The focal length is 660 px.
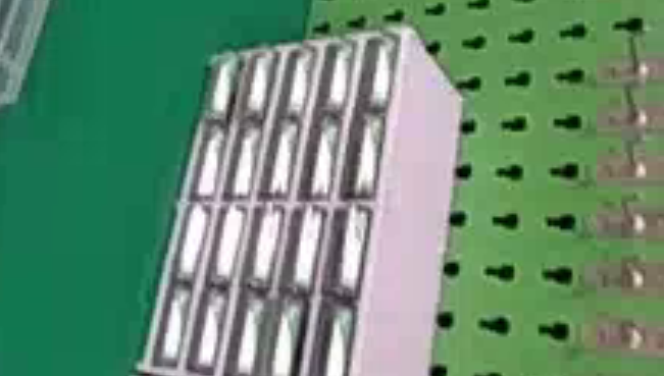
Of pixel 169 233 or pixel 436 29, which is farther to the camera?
pixel 436 29

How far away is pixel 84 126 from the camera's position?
548mm

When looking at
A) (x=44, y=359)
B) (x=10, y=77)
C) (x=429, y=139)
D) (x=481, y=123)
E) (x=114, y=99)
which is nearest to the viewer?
(x=10, y=77)

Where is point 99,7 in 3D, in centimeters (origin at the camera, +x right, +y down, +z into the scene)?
(-20.6, -16.0, 56.6)

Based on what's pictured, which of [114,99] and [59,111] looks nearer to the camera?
[59,111]

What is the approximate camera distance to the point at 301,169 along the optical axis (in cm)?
58.7

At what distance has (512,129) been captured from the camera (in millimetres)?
688

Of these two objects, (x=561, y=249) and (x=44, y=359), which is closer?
(x=44, y=359)

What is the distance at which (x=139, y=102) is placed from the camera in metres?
0.605

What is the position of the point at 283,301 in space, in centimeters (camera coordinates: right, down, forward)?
(-4.2, 9.3, 54.2)

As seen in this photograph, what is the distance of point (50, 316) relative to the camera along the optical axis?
51.6 centimetres

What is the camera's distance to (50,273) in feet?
1.696

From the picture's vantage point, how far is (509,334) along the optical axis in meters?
0.609

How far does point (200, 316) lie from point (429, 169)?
0.822ft

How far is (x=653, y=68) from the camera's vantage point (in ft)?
2.084

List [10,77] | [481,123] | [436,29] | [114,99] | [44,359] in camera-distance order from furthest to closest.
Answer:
[436,29]
[481,123]
[114,99]
[44,359]
[10,77]

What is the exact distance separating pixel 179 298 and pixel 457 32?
417 mm

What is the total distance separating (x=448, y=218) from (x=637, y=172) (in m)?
0.171

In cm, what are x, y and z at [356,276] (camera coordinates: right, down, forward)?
(1.7, 6.9, 52.2)

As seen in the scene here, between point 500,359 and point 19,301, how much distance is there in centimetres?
41.2

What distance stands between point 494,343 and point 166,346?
0.295m

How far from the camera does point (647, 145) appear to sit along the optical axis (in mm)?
614

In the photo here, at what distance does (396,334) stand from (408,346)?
1.12 inches
